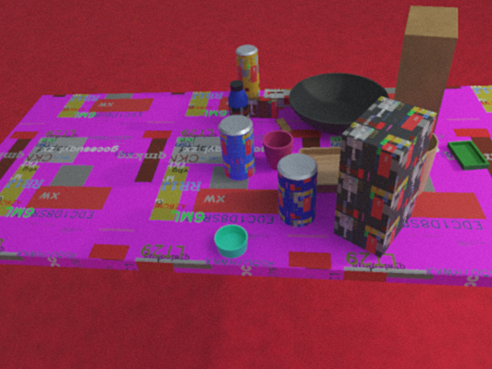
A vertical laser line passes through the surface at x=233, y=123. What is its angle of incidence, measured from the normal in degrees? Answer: 0
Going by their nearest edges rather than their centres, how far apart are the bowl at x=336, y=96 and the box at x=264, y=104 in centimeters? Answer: 3.0
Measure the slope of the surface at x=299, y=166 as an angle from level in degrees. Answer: 0
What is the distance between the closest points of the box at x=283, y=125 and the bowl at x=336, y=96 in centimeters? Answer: 3.1
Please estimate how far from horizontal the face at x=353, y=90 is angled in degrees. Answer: 52
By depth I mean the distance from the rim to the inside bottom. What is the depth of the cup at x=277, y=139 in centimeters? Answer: 6.3
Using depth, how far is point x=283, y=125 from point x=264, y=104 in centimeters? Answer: 6.7
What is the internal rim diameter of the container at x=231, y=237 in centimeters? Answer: 5.2
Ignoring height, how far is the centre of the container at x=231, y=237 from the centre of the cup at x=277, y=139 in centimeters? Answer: 23.1
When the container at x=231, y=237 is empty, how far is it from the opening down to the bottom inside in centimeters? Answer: 1.8
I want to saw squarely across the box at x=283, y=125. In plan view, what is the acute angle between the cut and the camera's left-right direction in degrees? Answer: 13
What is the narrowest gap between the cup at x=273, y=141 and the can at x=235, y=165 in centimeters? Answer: 1.8
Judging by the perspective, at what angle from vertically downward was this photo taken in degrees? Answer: 47
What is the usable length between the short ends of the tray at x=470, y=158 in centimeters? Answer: 6.8
